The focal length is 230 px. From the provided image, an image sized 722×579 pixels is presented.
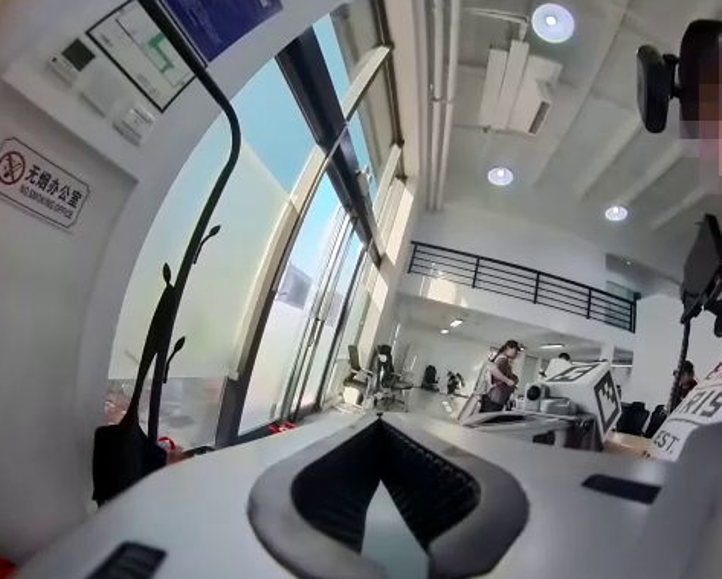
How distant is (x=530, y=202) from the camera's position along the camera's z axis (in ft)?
16.28

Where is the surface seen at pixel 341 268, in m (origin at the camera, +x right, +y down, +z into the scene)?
(-0.223, -0.241, 2.581)

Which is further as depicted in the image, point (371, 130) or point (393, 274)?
point (393, 274)

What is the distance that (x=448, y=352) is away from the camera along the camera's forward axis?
5.63 meters

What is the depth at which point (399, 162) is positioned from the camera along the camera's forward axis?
4286 millimetres

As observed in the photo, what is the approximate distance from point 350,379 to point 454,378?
321.3 cm

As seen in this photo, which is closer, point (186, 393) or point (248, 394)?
point (186, 393)

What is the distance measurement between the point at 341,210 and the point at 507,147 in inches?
176.20

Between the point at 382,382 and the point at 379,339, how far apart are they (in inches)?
31.55

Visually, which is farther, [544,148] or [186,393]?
[544,148]

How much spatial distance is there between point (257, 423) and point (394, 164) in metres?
4.10

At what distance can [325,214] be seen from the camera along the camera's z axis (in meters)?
2.14

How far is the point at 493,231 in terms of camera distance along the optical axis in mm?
5071

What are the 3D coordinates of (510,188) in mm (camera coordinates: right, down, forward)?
(3849, -2708, 5105)

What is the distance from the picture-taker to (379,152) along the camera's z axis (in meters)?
3.43

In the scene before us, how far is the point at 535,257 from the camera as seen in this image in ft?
15.43

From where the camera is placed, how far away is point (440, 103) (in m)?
2.98

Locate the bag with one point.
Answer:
(127, 456)
